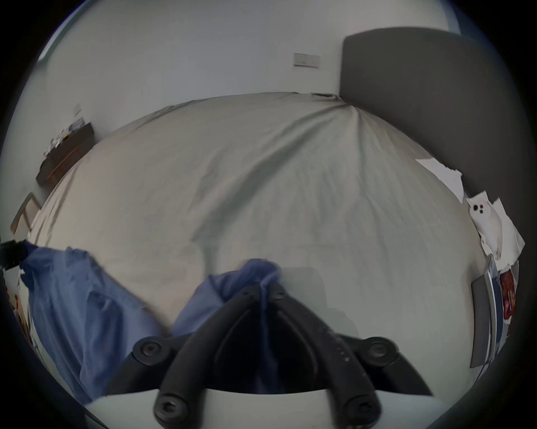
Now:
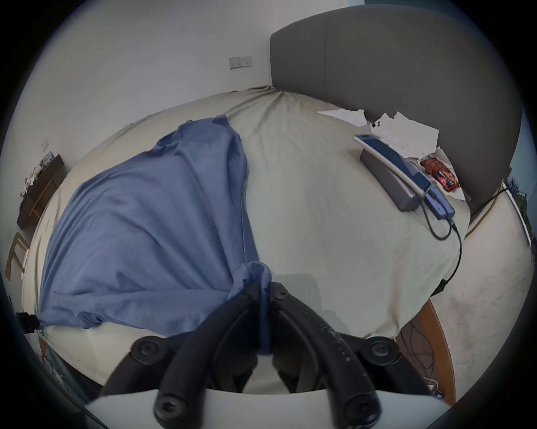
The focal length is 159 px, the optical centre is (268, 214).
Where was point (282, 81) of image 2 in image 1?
[354, 93]
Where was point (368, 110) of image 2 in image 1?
[468, 176]
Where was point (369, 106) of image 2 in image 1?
[468, 171]
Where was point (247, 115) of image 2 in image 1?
[332, 141]
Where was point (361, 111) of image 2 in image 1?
[458, 174]
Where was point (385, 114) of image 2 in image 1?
[485, 193]
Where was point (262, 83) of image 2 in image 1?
[328, 90]
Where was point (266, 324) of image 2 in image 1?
on the gripper
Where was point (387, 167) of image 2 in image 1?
out of view
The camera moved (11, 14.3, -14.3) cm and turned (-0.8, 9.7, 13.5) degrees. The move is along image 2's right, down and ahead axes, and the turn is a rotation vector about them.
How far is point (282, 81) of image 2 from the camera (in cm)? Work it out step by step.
Same point in image 1: (354, 93)
Lens distortion: too large to triangulate
Depth ≈ 86.3 cm
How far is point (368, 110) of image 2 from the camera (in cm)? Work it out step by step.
Same point in image 1: (468, 176)
Lens distortion: too large to triangulate
Depth ≈ 40.8 cm
